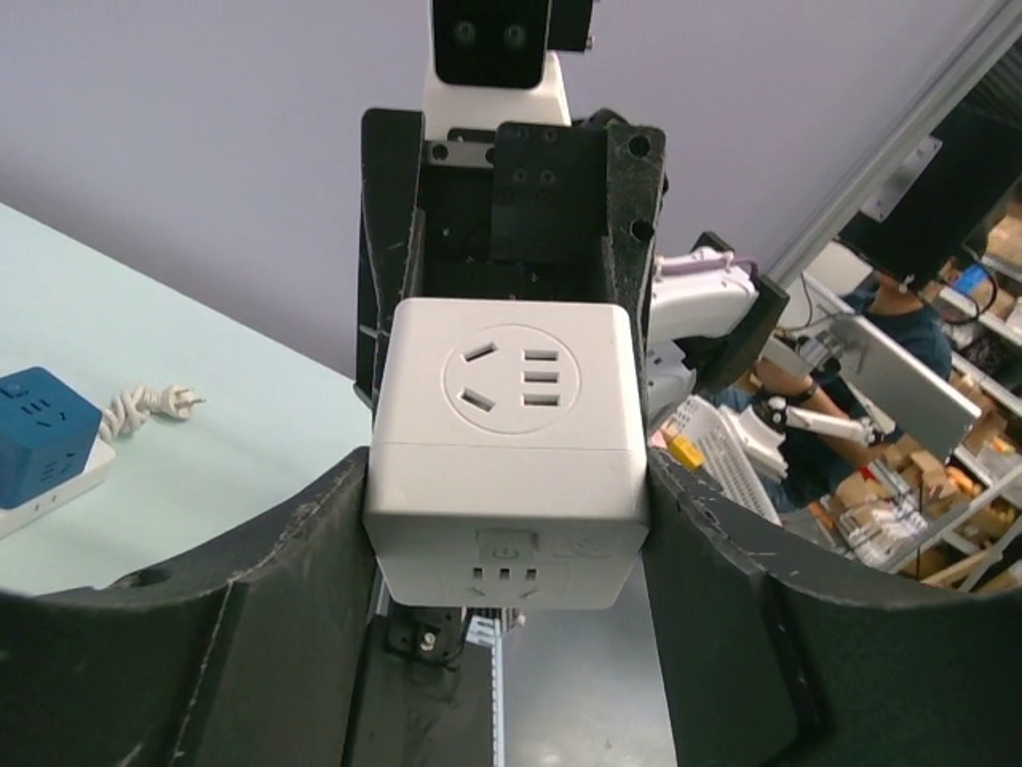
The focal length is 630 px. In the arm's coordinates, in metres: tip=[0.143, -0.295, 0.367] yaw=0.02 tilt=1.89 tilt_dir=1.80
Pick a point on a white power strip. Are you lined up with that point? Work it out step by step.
White power strip: pixel (16, 518)
Going straight down, the gripper lands at: (508, 462)
Offset right in the image ≈ -0.184 m
Offset up in the image ≈ 0.204 m, after correcting for the viewing angle (in raw pixels, the point is below the landing spot)
Image right, in the arm's axes = (cos(yaw), sin(yaw)) = (cos(0.02), sin(0.02)) = (1.000, 0.020)
Image up, in the arm's axes = (-sin(yaw), cos(yaw)) = (-0.020, 1.000)
Move = offset right × image right + offset up × image up = -0.184 × (1.000, 0.020) + 0.204 × (-0.020, 1.000) = (-0.188, 0.200) m
Target = tip + move = (0.143, -0.295) + (-0.188, 0.200) = (-0.045, -0.095) m
Length of the move = √((-0.188)² + 0.200²) = 0.274 m
Lined up (within 0.02 m)? 0.274 ≥ 0.02, so no
